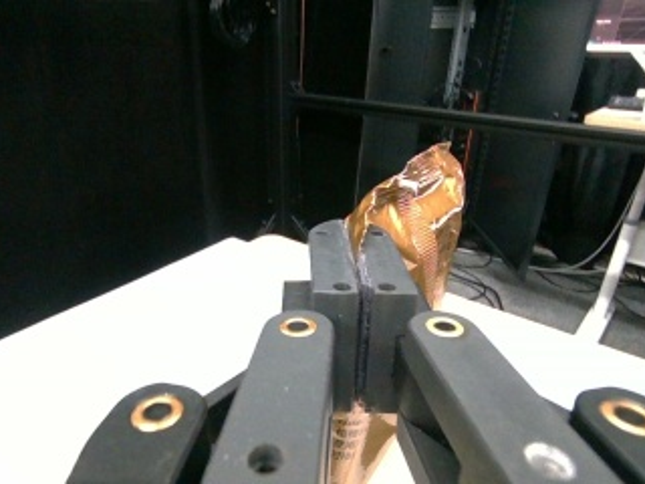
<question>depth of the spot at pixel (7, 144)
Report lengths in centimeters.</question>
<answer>It's about 91.4 cm away.</answer>
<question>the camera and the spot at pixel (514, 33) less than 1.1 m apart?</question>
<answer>Nope.</answer>
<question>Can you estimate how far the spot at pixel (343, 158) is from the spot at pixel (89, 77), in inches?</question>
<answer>Estimated: 30.1 in.</answer>
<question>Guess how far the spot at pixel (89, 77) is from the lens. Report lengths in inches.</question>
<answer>39.9 in.</answer>
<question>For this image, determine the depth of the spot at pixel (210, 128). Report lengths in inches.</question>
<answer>About 52.5 in from the camera.</answer>
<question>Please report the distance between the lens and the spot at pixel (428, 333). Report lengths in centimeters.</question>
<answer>Maybe 7.1 cm.</answer>
